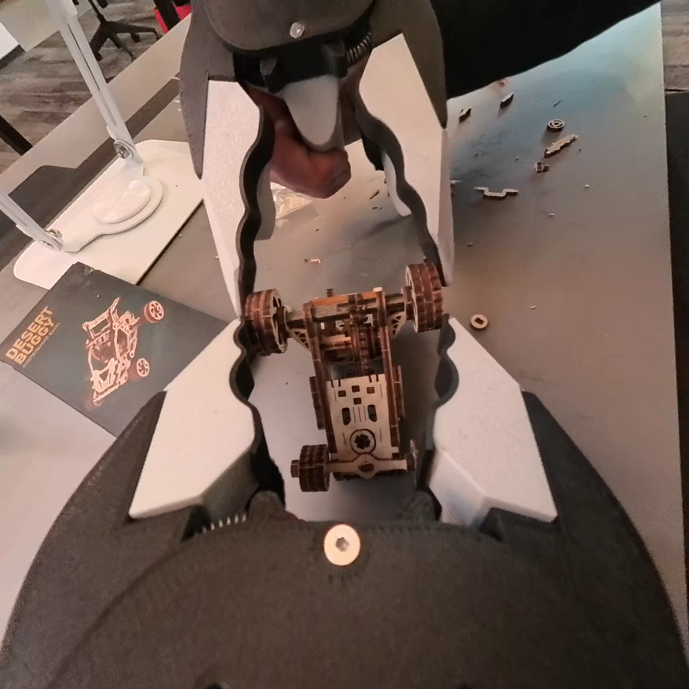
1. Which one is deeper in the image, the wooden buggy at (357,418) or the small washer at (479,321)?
The small washer sits farther back.
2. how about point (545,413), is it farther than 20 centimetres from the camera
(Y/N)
N
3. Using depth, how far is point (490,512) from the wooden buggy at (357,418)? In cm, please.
Estimated: 8.9 centimetres.
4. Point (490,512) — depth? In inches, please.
It's roughly 2.3 inches from the lens.
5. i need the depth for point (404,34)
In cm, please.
Approximately 11.7 centimetres.
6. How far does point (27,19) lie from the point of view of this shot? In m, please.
Its depth is about 2.971 metres.
